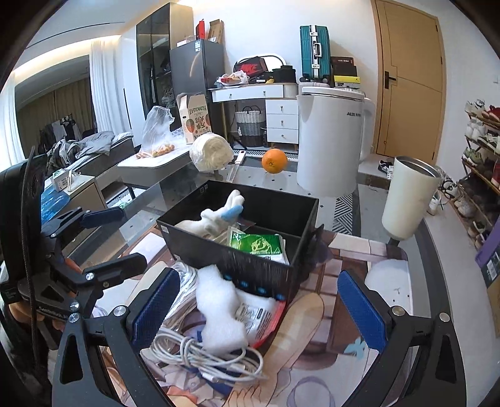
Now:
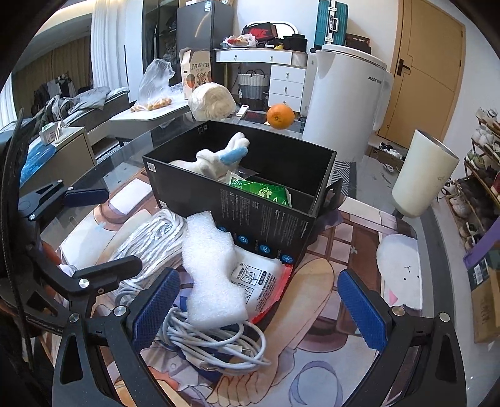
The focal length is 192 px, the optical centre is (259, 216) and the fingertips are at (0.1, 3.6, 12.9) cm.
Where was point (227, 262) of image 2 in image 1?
[231, 304]
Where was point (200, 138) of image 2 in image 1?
[202, 196]
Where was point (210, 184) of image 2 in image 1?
[213, 245]
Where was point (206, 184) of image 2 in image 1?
[210, 244]
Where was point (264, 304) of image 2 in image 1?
[262, 333]
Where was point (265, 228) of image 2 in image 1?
[258, 276]
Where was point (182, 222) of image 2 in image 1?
[194, 273]
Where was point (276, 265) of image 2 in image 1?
[271, 303]
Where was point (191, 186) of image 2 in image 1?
[198, 245]
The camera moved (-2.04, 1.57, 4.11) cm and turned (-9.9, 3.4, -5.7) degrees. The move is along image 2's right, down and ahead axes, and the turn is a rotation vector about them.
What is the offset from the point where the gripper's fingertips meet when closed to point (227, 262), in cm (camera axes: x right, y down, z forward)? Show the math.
In image 1: (231, 304)
Lens distortion: too large to triangulate
Estimated depth: about 12.8 cm
Right of the camera = (x - centre x) * depth / focal length = (227 - 259) * 12.8 / 192 = -2.1 cm
Down from the camera = (y - centre y) * depth / focal length = (262 - 216) * 12.8 / 192 = 3.1 cm
From the fingertips = (right, down, depth) - fingertips = (-2.1, 3.1, 12.8) - (0.1, 3.6, 12.9) = (-2.2, -0.5, -0.1) cm
Between the fingers? maybe
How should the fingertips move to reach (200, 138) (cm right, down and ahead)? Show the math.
In image 1: (202, 196)
Lens distortion: too large to triangulate
Estimated depth: about 23.5 cm
Right of the camera: about -8.0 cm
Down from the camera: about -10.6 cm
From the fingertips = (right, down, depth) - fingertips = (-8.0, -10.6, 23.5) - (0.1, 3.6, 12.9) = (-8.1, -14.2, 10.6) cm
Between the fingers? no
